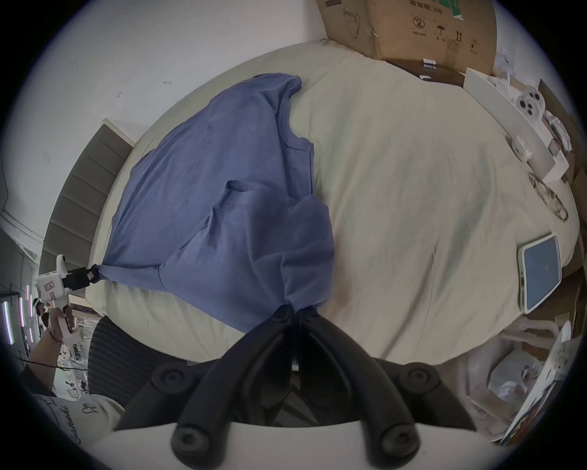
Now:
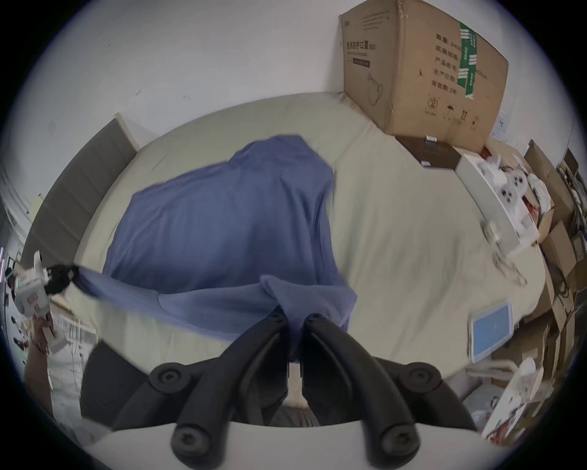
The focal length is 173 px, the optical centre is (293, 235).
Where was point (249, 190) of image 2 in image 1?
[220, 131]
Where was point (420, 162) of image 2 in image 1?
[418, 76]
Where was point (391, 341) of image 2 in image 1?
[413, 283]
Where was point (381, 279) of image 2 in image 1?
[385, 189]
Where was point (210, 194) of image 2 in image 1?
[185, 148]
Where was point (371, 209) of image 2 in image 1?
[361, 116]
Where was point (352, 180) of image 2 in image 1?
[335, 94]
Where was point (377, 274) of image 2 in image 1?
[378, 184]
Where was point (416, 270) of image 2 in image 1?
[435, 177]
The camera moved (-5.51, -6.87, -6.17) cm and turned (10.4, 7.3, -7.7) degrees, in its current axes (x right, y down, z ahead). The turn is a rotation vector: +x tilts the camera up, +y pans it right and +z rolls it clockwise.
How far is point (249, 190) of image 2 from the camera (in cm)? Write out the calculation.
Same point in image 1: (220, 131)
Lens distortion: too large to triangulate
Estimated depth: about 33.9 cm
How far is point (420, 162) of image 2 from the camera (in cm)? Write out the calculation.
Same point in image 1: (418, 76)
Lens distortion: too large to triangulate
Estimated depth: about 35.2 cm
